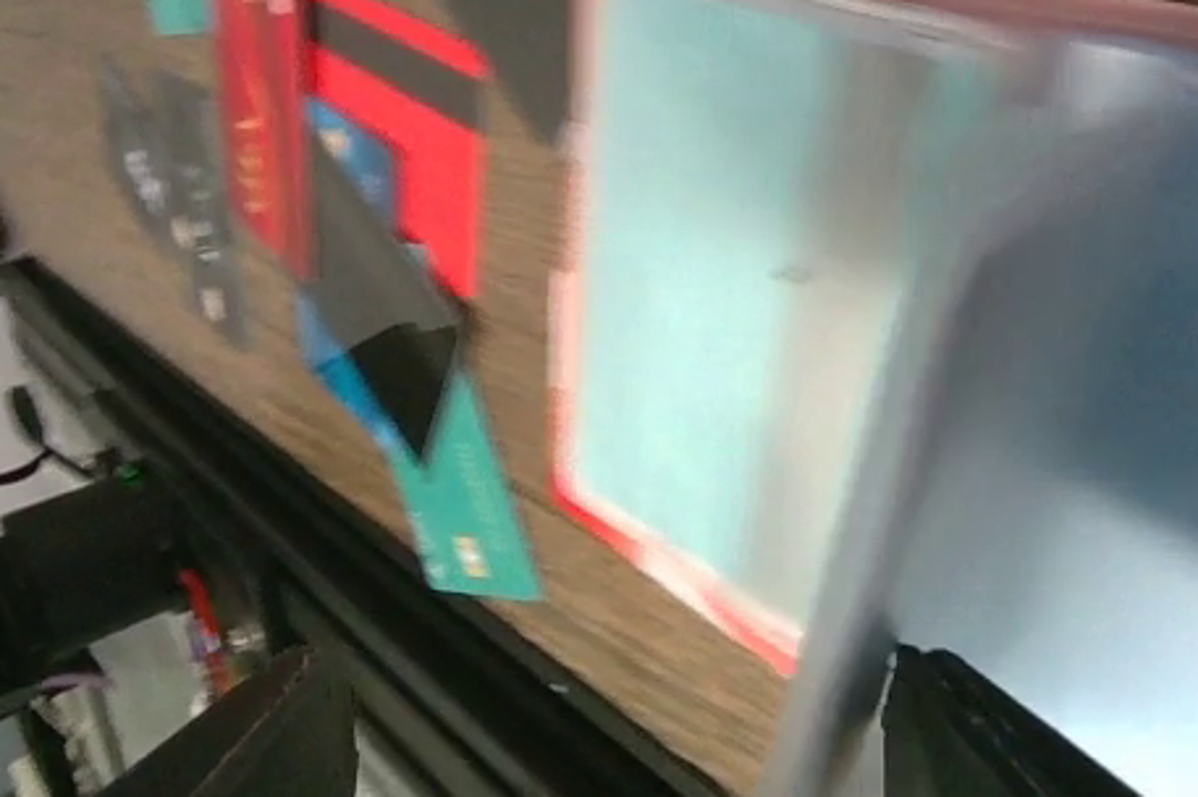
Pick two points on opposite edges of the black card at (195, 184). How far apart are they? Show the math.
Physical span ≈ 8.3 cm
Edges: (181, 79), (216, 326)
Span in the image = √((216 - 181)² + (326 - 79)²) = 249 px
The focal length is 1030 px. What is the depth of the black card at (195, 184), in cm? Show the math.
Distance = focal length × physical span / span in the image = 1030 × 8.3 / 249 = 34.3 cm
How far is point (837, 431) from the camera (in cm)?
13.3
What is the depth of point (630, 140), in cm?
14.6
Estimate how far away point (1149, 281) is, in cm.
10.4
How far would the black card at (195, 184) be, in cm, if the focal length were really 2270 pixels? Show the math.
Distance = focal length × physical span / span in the image = 2270 × 8.3 / 249 = 75.7 cm
